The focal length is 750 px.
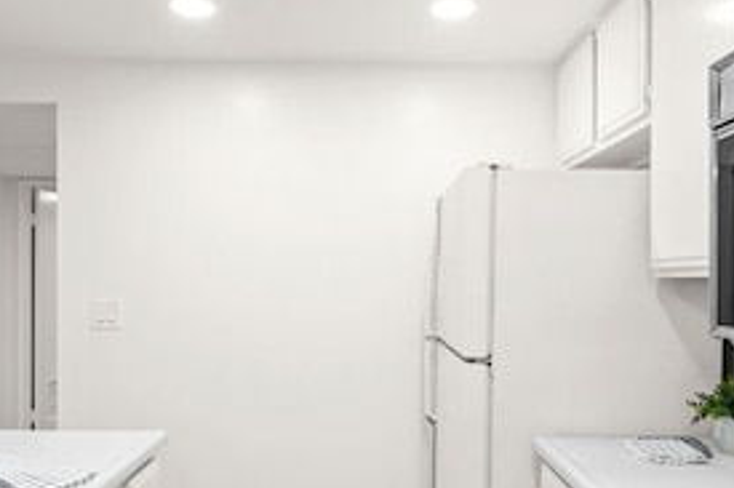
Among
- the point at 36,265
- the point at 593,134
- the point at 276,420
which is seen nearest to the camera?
the point at 593,134

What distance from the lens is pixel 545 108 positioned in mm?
3421

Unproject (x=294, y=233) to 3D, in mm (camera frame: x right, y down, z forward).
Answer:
(-328, -40, 3386)

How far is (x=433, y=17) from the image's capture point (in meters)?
2.86

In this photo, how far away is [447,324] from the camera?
2626mm

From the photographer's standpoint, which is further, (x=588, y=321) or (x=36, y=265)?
(x=36, y=265)

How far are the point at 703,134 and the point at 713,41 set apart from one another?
0.75ft

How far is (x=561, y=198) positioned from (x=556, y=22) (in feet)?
3.16

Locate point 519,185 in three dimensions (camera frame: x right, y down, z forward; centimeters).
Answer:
(45, -17, 224)

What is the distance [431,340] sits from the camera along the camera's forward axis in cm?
308

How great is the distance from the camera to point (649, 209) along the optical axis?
221cm

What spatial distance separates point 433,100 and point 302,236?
0.85m

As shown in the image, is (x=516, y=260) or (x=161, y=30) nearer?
(x=516, y=260)

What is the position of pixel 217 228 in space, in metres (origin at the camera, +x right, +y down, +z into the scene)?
(-0.68, -0.06, 3.38)

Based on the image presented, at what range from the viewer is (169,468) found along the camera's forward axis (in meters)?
3.31

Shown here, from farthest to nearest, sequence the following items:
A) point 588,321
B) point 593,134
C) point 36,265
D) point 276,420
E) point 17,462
point 36,265
point 276,420
point 593,134
point 588,321
point 17,462

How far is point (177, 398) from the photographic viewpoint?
131 inches

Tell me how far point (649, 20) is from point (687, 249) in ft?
2.66

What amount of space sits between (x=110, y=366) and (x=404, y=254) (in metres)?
1.42

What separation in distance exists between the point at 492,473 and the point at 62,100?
2.50 metres

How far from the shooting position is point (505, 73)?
11.3ft

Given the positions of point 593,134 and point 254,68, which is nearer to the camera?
point 593,134

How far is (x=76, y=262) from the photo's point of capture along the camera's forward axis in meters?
3.37
